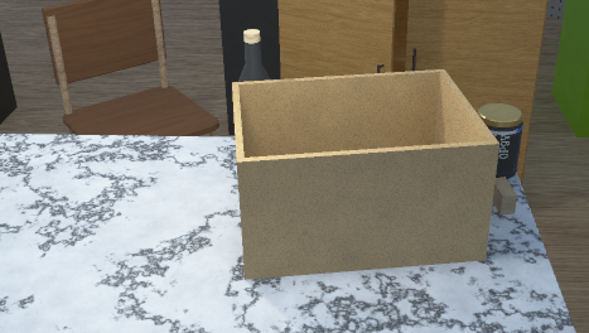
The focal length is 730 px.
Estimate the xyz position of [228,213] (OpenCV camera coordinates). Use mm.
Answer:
(-122, 88, 1358)

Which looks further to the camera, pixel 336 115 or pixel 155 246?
pixel 336 115

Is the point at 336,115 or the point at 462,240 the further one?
the point at 336,115

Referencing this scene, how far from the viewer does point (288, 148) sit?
140.5cm

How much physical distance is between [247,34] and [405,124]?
349 millimetres

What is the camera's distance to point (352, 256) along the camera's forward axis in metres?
1.19

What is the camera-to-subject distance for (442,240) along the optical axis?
118.9cm

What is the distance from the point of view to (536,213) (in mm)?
2791

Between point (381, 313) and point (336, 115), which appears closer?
point (381, 313)

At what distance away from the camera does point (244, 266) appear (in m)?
1.18

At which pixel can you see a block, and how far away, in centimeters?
[505, 197], 131.6 centimeters

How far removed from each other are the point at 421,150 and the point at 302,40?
1475 mm

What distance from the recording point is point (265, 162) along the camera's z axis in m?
1.08

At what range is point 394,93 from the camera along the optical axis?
1.37m

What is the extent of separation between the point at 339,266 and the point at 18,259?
1.810ft

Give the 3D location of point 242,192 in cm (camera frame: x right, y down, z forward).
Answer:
(-7.9, 3.9, 110.7)

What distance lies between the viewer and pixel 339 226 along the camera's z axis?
1156 mm

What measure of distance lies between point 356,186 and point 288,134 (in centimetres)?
30.4
